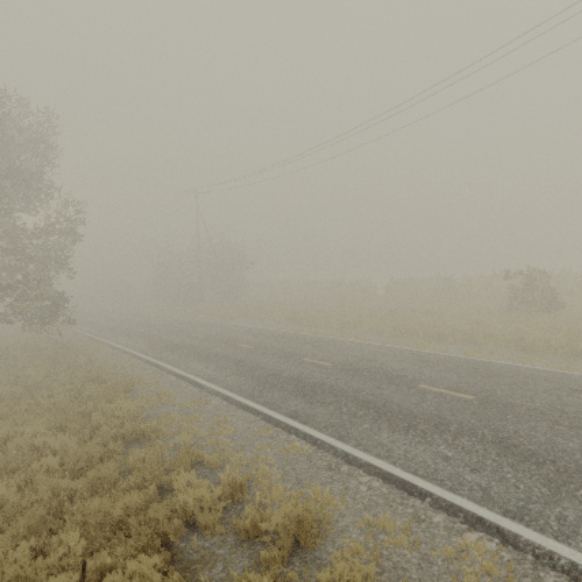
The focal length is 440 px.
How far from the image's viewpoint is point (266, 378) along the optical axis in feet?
45.0

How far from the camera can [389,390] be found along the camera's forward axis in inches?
450

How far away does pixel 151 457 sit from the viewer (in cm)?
778

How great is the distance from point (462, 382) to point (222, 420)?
624 cm

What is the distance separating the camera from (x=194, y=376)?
49.0ft

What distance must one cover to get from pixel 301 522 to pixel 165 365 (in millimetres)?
12288

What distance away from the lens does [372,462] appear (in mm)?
7906

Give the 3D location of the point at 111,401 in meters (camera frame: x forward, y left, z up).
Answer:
(12.61, 5.41, -3.33)

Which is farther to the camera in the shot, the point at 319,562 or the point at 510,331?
the point at 510,331

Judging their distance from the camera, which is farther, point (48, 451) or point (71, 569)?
point (48, 451)

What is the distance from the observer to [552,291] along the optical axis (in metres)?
21.1

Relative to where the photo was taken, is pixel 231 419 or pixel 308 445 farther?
pixel 231 419

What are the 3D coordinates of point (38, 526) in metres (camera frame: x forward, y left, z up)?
(6.66, 4.06, -3.80)

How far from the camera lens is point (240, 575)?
531cm

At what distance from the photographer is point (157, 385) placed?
48.8 ft

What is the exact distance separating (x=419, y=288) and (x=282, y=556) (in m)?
29.3

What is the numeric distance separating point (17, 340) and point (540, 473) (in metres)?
31.6

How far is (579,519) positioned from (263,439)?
568cm

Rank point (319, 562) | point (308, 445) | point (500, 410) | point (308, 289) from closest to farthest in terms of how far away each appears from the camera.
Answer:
point (319, 562) < point (308, 445) < point (500, 410) < point (308, 289)

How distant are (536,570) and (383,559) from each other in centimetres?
170

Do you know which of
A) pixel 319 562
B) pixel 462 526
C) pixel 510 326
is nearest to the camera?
pixel 319 562

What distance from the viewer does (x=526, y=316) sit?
65.5ft

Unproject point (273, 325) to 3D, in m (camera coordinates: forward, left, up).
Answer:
(26.40, 1.18, -2.12)
